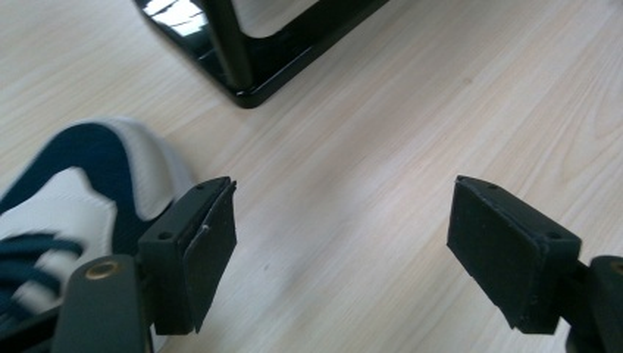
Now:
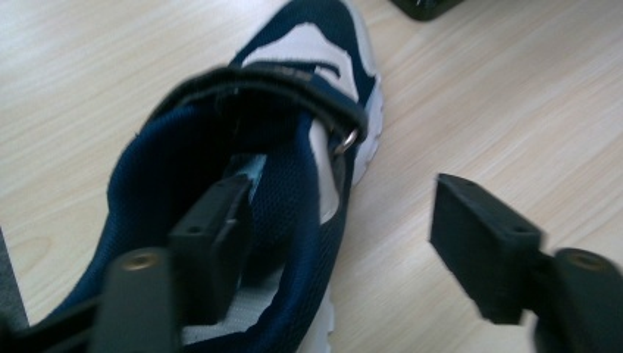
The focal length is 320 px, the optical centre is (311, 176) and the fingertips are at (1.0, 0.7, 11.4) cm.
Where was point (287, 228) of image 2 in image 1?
out of view
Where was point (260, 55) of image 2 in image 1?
[0, 226]
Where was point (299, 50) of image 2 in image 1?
[47, 213]
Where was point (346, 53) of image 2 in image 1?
[110, 202]
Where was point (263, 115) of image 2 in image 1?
out of view
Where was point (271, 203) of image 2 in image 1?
out of view
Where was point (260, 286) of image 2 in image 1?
out of view
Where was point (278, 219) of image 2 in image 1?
out of view
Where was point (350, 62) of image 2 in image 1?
[113, 216]
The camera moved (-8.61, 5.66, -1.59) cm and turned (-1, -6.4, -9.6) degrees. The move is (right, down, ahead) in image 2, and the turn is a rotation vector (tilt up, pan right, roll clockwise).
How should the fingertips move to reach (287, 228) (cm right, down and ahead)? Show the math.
Match in image 1: out of view, so can't triangulate
Estimated depth: about 11.9 cm
Right of the camera = (x - centre x) * depth / focal length = (287 - 311) * 11.9 / 320 = -0.9 cm
Down from the camera = (y - centre y) * depth / focal length = (228 - 176) * 11.9 / 320 = 1.9 cm
From the fingertips = (right, down, depth) - fingertips = (-0.9, 1.9, 11.9) - (1.0, 0.7, 11.4) = (-1.9, 1.2, 0.5) cm
Between the fingers? maybe
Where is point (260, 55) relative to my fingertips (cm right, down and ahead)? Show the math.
Match in image 1: (0, 226)
Lens distortion: small
Without the rotation = (0, 226) rotated by (1, 6.4, 9.6) degrees = (60, 171)
Shift in x = 60 - 260 = -200 px
Pixels from centre = 60 - 311 = -251 px
Depth = (focal length * move right - pixels from centre * move ahead) / shift = (320 * (-8.61) - (-251) * (-1.59)) / (-200) = (-2755.2 - 399.09) / (-200) = -3154.29 / (-200) = 15.8 cm
Right of the camera = (x - centre x) * depth / focal length = (260 - 311) * 15.8 / 320 = -2.5 cm
Down from the camera = (y - centre y) * depth / focal length = (55 - 176) * 15.8 / 320 = -6.0 cm
From the fingertips = (right, down, depth) - fingertips = (-2.5, -6.0, 15.8) - (1.0, 0.7, 11.4) = (-3.5, -6.7, 4.4) cm
Between the fingers? no
